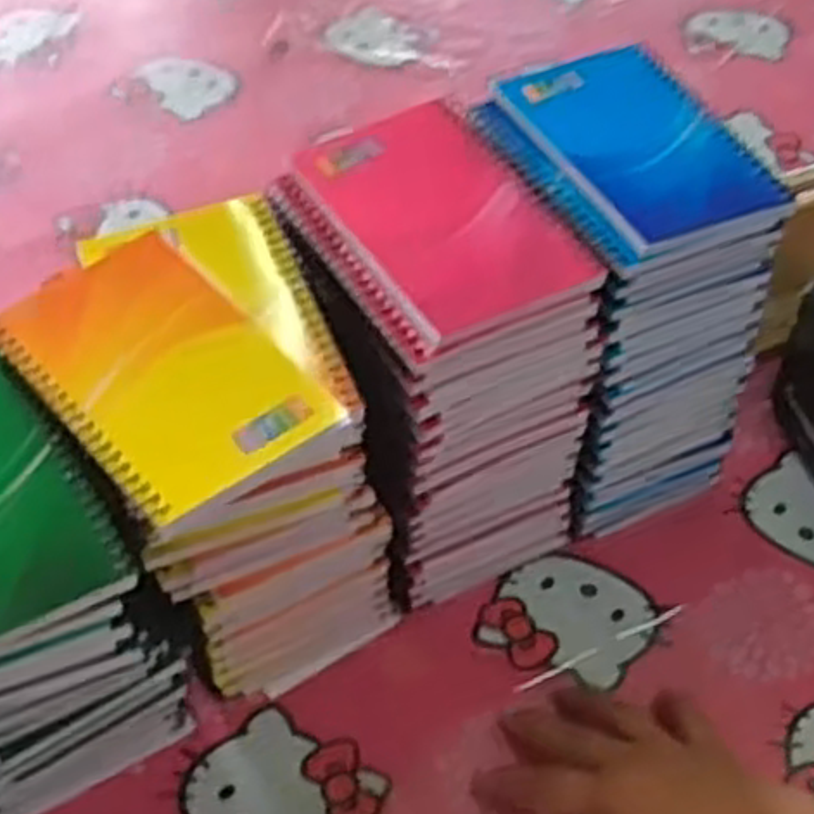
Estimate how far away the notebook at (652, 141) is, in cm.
52.7
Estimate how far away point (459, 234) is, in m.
0.488
